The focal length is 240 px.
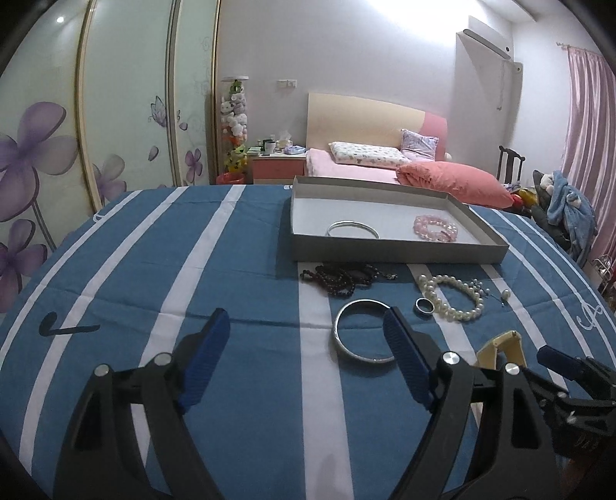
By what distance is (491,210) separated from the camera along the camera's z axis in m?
0.489

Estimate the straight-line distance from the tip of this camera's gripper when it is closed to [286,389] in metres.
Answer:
0.065

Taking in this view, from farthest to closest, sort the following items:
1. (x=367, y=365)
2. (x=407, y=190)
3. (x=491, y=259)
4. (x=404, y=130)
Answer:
(x=404, y=130), (x=407, y=190), (x=491, y=259), (x=367, y=365)

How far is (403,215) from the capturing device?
0.386 metres

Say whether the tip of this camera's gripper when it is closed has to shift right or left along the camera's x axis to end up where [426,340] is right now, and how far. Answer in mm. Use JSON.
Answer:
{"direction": "right", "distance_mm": 49}

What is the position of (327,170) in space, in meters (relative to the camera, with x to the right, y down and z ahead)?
(0.145, -0.572, 1.604)

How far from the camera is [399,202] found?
0.426m

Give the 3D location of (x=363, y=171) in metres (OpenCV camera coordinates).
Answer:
(0.420, -0.595, 1.663)

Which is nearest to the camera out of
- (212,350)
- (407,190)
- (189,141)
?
(212,350)

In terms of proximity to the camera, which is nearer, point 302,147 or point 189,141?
point 189,141

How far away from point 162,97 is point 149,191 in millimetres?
1086

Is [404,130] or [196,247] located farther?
[404,130]

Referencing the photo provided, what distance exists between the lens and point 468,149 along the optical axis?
2.121 metres

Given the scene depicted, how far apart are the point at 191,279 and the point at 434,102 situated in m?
2.704

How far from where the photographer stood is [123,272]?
22.3 centimetres

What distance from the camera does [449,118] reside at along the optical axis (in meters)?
1.940

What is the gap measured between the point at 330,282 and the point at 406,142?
7.381 feet

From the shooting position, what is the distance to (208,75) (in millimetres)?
1518

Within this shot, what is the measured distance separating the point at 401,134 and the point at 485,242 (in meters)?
2.121

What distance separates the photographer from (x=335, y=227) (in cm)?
33.2

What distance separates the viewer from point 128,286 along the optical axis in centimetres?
20.7

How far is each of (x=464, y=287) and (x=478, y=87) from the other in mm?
3028

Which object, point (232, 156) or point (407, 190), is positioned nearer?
point (407, 190)

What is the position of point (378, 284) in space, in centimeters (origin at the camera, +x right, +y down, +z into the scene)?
(7.5, 3.5, 24.1)

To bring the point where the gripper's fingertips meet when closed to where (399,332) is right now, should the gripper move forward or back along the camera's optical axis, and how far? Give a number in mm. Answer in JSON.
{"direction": "back", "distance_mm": 35}

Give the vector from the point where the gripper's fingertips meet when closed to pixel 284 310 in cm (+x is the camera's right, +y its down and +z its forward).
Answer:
(-2.0, 1.9, 7.5)

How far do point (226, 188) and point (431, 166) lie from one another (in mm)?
1271
